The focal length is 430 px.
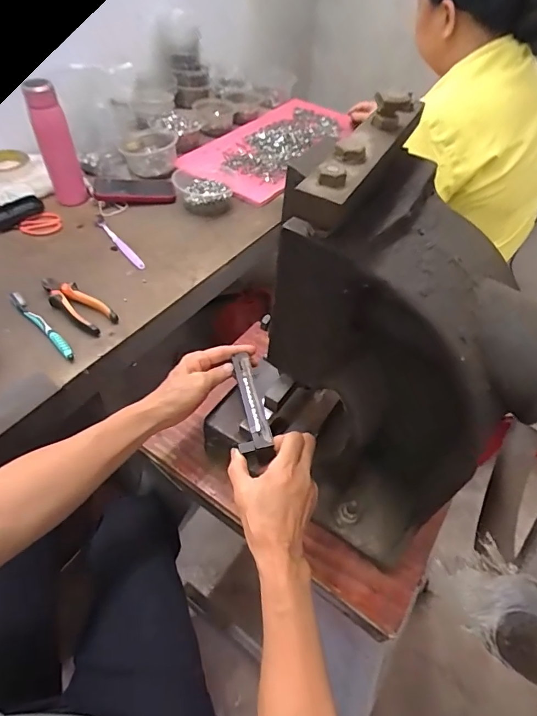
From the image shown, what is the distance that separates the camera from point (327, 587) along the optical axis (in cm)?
49.8

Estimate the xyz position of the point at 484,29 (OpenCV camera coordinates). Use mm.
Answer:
(368, -560, 730)

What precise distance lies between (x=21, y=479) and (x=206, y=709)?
346mm

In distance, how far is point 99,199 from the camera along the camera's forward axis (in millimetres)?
896

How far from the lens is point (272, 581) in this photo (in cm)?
37.4

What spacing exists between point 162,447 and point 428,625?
2.880 feet

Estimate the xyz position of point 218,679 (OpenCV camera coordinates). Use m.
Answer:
(-0.109, 0.705, 0.939)

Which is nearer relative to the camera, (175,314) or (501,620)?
(501,620)

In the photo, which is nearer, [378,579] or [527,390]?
[527,390]

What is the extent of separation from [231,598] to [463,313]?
3.365 feet

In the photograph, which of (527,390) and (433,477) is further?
(433,477)

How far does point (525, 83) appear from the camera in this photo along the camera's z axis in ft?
2.346

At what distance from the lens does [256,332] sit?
29.34 inches

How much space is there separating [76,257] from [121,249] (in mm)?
79

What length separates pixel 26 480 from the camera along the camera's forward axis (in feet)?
1.433

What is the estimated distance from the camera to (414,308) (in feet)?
0.989

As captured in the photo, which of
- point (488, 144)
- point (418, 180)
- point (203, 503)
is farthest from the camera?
point (488, 144)

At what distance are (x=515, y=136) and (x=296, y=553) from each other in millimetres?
751

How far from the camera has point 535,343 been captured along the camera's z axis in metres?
0.312

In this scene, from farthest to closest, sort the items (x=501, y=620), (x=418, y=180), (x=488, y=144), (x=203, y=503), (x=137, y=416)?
(x=488, y=144) → (x=203, y=503) → (x=137, y=416) → (x=418, y=180) → (x=501, y=620)

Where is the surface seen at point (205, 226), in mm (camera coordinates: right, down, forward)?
(-131, -273, 889)

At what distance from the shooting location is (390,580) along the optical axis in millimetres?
504

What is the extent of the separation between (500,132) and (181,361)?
0.654 metres
